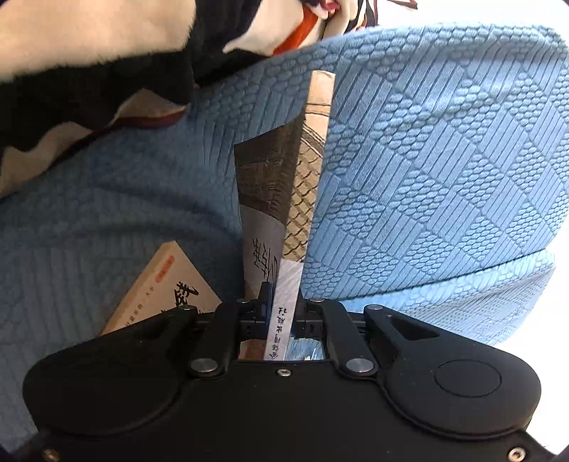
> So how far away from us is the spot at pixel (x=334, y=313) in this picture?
3.7 inches
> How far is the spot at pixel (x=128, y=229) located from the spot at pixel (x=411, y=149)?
10.0 inches
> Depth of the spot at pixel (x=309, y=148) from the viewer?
3.3 inches
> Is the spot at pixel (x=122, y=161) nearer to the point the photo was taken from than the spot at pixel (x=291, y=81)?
yep
